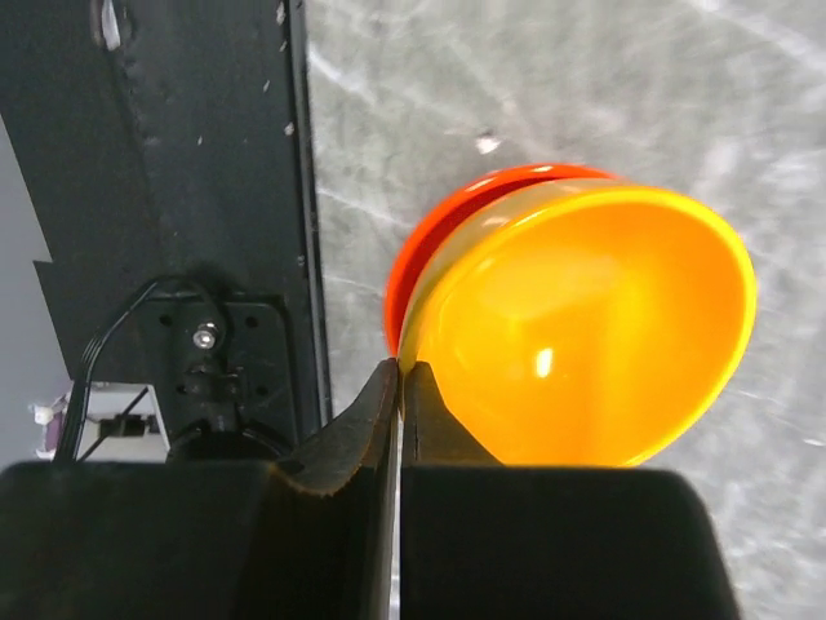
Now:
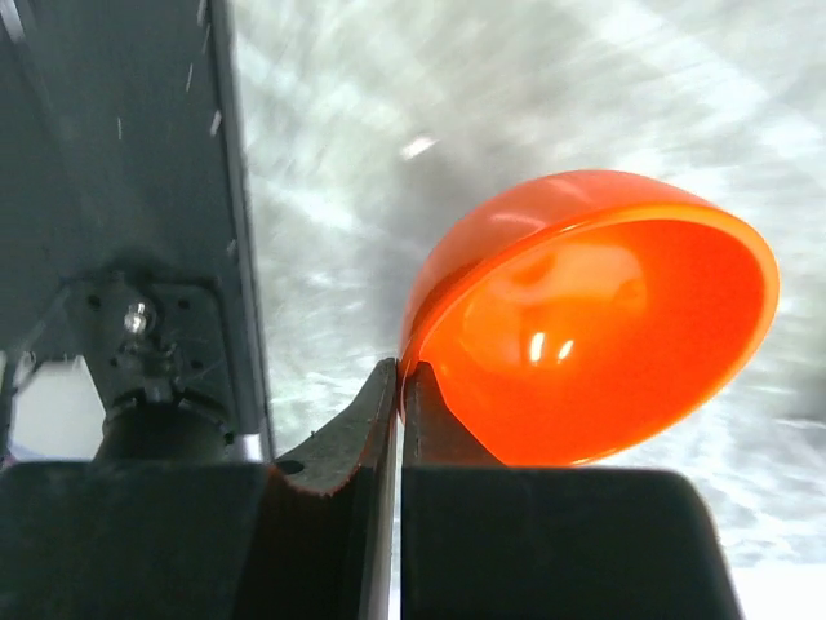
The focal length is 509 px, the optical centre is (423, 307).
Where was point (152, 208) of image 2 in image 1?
[226, 222]
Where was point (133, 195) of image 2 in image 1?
[209, 209]
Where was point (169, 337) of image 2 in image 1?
[236, 360]
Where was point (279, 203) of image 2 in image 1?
[347, 214]
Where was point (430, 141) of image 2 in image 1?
[495, 141]
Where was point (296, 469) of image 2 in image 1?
on the gripper
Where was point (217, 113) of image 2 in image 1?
[290, 123]
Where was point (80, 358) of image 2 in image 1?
[151, 388]
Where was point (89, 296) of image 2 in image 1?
[162, 316]
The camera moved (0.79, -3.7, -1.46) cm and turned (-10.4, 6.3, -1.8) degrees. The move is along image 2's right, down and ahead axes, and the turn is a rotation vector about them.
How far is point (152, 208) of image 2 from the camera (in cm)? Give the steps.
In image 1: (226, 222)
Lens distortion: small
Corrected for the turn = (226, 222) rotated by (10.4, -6.3, 1.8) degrees = (151, 108)
Shift in y = 108 - 208 = -100 px
Pixels from centre = 108 - 307 = -199 px
Depth = (focal length * move down - pixels from centre * move ahead) / shift = (509 * (-3.7) - (-199) * (-1.46)) / (-100) = (-1883.3 - 290.54) / (-100) = -2173.84 / (-100) = 21.7 cm
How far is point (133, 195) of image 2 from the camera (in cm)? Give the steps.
In image 1: (209, 209)
Lens distortion: small
Corrected for the turn = (209, 209) rotated by (10.4, -6.3, 1.8) degrees = (130, 91)
Shift in y = 91 - 195 = -104 px
Pixels from centre = 91 - 307 = -216 px
Depth = (focal length * move down - pixels from centre * move ahead) / shift = (509 * (-3.7) - (-216) * (-1.46)) / (-104) = (-1883.3 - 315.36) / (-104) = -2198.66 / (-104) = 21.1 cm
